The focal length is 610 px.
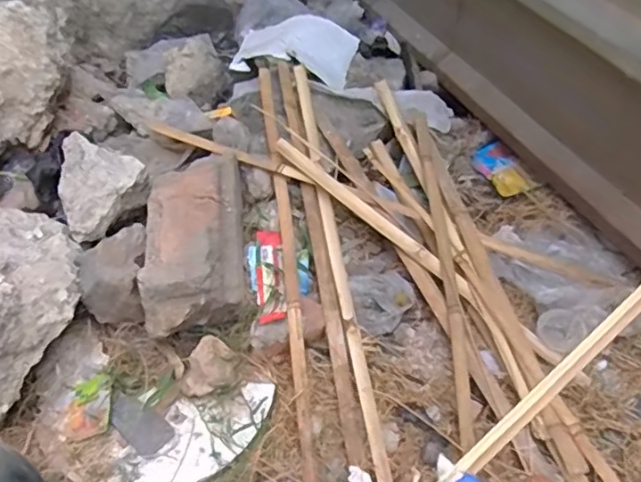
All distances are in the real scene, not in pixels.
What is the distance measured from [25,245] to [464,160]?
0.847 meters

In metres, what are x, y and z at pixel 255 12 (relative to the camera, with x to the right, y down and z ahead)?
(-0.157, -0.537, 1.472)

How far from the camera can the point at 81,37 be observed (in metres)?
1.389

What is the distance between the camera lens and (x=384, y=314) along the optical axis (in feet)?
3.292

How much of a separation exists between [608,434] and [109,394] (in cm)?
72.0

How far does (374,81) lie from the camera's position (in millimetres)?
1344

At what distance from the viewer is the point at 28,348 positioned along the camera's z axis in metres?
0.836

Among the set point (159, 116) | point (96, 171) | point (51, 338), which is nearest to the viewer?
point (51, 338)

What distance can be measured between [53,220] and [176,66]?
1.589 feet

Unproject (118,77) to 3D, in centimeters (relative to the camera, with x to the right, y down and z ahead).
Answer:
(-47.1, -37.9, 140.7)

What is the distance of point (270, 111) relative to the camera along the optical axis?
1.250m

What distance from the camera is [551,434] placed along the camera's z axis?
855 millimetres

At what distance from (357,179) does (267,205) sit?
0.173 m

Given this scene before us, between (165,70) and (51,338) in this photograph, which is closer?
(51,338)

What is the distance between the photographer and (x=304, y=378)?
0.923 metres

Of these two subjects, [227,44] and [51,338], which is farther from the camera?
[227,44]

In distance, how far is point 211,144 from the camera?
46.32 inches

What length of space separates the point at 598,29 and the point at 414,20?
1.832 ft

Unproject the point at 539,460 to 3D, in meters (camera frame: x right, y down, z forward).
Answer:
(0.299, 0.301, 0.839)

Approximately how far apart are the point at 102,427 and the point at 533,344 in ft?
2.160

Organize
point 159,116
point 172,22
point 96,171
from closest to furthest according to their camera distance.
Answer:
1. point 96,171
2. point 159,116
3. point 172,22

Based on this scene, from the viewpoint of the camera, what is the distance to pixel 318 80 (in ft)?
4.352

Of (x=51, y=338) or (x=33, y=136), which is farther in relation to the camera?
(x=33, y=136)
